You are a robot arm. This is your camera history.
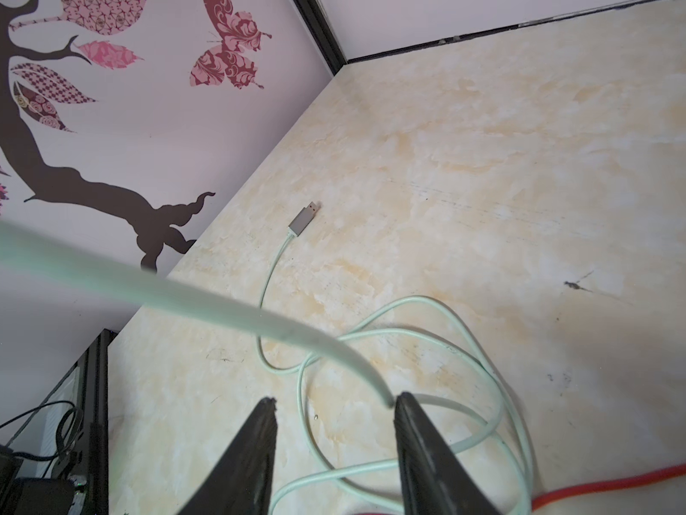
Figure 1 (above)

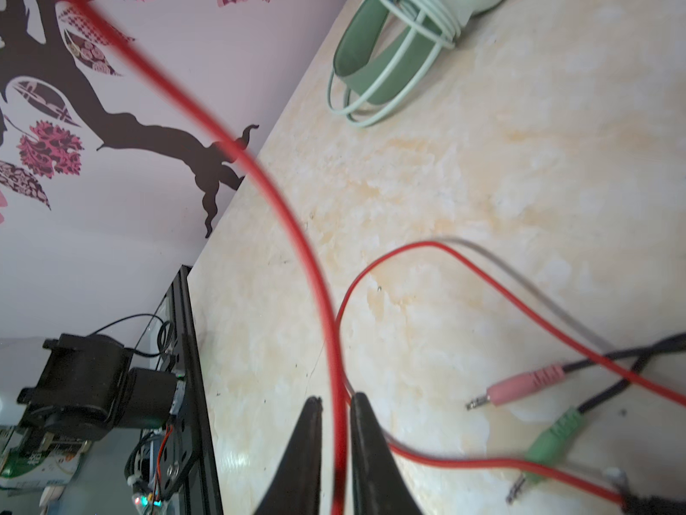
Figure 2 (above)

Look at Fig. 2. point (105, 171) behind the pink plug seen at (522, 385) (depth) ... 14.0 in
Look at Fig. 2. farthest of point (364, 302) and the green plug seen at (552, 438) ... point (364, 302)
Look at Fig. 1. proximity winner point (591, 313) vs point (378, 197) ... point (591, 313)
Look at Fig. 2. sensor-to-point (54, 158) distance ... 18.1 in
